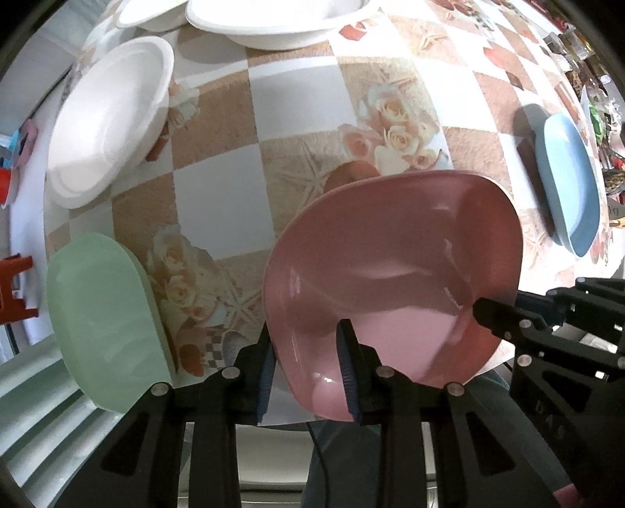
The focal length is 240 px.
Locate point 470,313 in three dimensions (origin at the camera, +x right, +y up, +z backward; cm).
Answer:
(10.1, -2.9, -12.1)

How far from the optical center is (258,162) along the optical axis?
0.122 m

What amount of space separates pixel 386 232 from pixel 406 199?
1.8 cm

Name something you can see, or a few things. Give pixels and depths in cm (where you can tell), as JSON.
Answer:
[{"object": "green plate", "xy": [101, 324]}, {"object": "pink plate", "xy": [390, 273], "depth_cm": 11.9}, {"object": "checkered floral cloth", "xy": [218, 203], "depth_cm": 12.5}]

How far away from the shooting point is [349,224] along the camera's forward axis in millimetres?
105

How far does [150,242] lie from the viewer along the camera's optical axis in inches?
5.00

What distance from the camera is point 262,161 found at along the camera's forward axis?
12.2 cm

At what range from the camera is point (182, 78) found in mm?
111

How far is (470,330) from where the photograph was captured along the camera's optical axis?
0.120 metres

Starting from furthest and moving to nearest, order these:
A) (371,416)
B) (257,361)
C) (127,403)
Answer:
(127,403) → (257,361) → (371,416)

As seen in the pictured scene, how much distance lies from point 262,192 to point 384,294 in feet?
0.279

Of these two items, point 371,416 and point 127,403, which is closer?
point 371,416

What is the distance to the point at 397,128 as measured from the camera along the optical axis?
120 millimetres

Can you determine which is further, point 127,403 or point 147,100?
point 127,403

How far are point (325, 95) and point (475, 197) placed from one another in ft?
0.333

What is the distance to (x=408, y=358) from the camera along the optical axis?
5.02 inches

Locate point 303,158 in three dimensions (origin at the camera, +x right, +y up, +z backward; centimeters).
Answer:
(-0.2, 5.9, -12.3)

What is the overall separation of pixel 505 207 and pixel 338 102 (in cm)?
10.9
